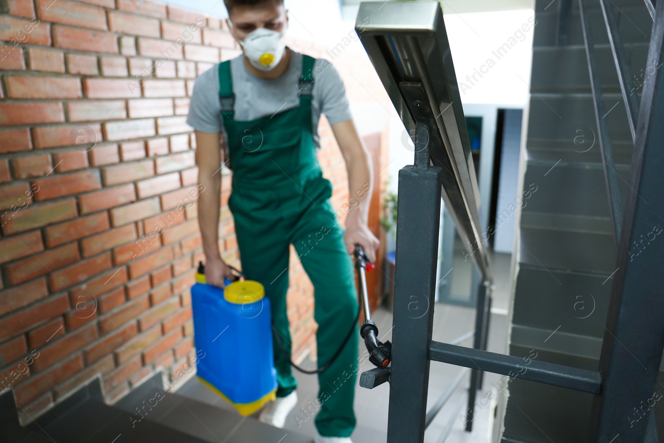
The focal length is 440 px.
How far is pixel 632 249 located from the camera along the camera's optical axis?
0.47m

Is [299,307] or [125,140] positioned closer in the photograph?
[125,140]

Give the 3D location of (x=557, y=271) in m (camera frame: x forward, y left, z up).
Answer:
(1.16, -0.60, -0.13)

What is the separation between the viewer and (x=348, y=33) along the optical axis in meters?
3.05

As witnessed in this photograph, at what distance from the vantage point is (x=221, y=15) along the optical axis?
2.05m

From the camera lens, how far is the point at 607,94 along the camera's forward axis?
134 centimetres

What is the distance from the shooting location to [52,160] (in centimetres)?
134

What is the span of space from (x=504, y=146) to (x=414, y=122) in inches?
200

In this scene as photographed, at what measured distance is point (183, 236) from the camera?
1901 millimetres

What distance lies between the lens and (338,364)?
1.41 m

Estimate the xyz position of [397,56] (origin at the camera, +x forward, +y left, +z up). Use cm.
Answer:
(44, -7, 17)

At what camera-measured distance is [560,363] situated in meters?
1.13

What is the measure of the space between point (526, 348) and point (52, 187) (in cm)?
146

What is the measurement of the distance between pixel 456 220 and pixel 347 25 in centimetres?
276

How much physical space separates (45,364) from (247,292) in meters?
0.67

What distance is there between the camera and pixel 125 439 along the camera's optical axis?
4.33 ft

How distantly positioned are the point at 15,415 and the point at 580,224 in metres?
1.75

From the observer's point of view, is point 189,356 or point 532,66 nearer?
point 532,66

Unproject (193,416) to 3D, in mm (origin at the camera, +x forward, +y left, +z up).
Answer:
(1556, 492, -690)

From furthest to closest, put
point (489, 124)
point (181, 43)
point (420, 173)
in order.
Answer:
point (489, 124), point (181, 43), point (420, 173)

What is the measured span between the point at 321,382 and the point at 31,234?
3.23 feet

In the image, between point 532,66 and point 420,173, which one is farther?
point 532,66

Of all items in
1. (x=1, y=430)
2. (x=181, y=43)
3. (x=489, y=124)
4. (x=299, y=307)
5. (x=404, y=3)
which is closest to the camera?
(x=404, y=3)
